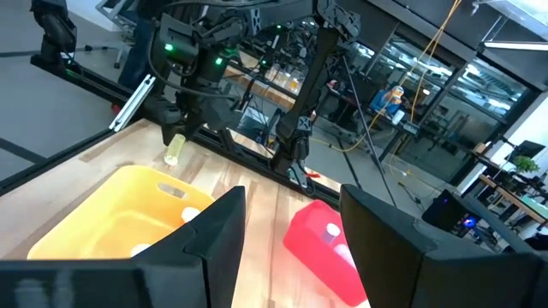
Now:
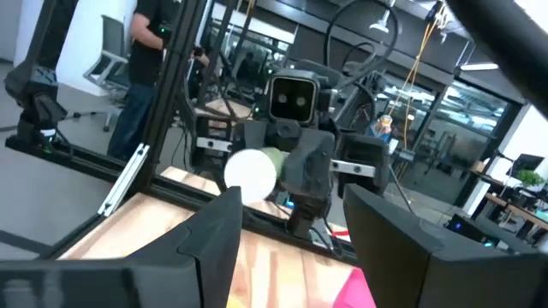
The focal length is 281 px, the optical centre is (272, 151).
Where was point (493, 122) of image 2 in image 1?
[507, 106]
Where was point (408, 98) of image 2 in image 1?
[425, 71]
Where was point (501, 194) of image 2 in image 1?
[494, 177]
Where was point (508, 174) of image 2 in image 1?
[506, 158]
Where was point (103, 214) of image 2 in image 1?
[113, 129]
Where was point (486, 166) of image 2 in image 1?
[487, 148]
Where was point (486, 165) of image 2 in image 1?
[487, 147]
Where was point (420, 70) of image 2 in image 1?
[442, 42]
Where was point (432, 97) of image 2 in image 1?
[450, 73]
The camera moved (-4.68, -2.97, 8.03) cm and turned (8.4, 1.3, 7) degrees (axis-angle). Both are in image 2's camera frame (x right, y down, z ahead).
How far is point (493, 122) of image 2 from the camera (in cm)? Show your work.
Same point in image 1: (507, 106)
Lens distortion: small
Without the rotation = (507, 106) rotated by (-8.4, -1.3, -7) degrees = (488, 121)
Disparity in x = 488 - 493 = -5 px, too small to triangulate
Estimated depth ≈ 471.0 cm
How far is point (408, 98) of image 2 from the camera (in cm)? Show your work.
Same point in image 1: (425, 71)
Lens distortion: small
Without the rotation = (425, 71) rotated by (-8.4, -1.3, -7) degrees = (404, 98)
Disparity in x = 404 - 408 = -4 px, too small to triangulate
Estimated depth ≈ 471.0 cm
